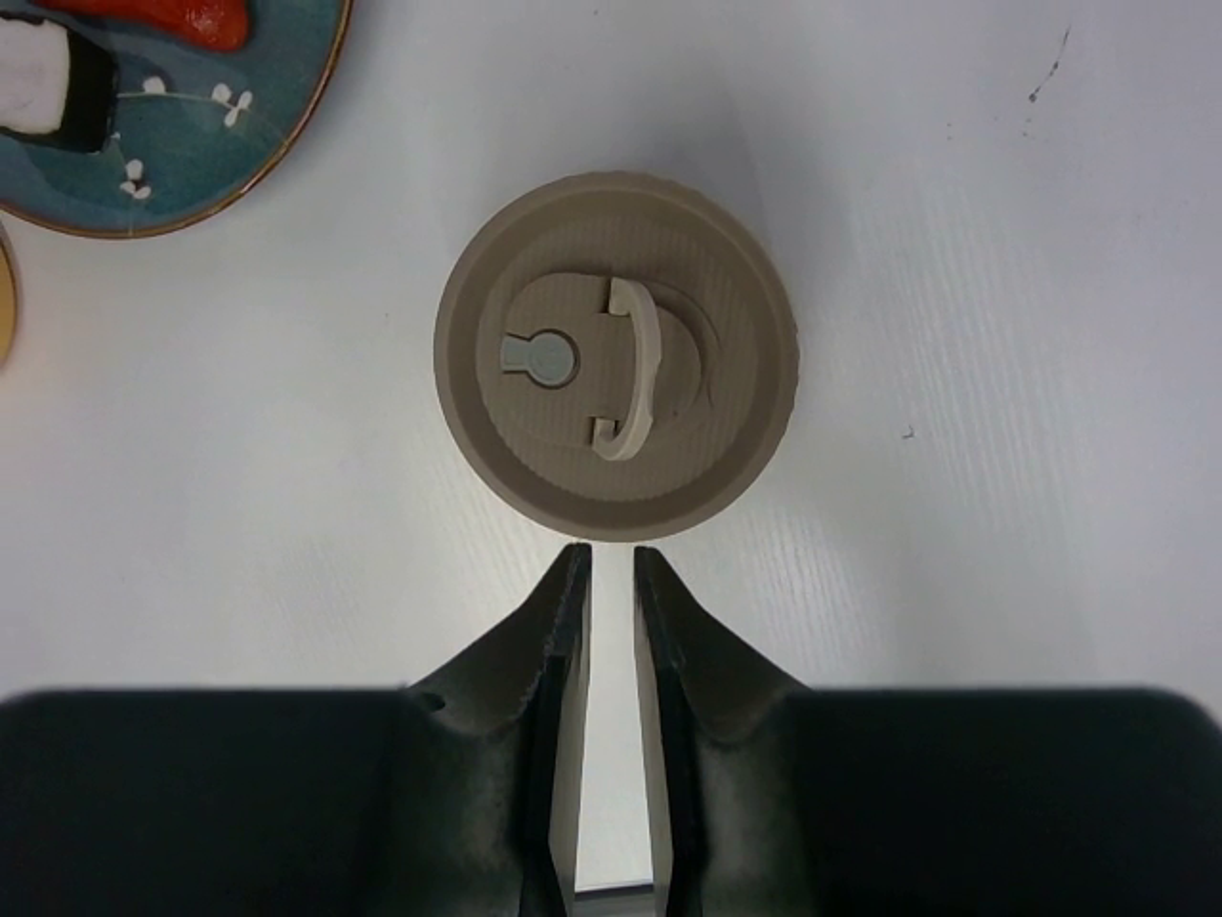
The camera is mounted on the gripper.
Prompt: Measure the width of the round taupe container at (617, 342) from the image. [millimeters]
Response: 113 millimeters.

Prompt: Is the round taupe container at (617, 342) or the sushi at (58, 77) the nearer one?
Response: The round taupe container.

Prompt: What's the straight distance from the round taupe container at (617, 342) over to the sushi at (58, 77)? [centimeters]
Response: 22.6 centimeters.

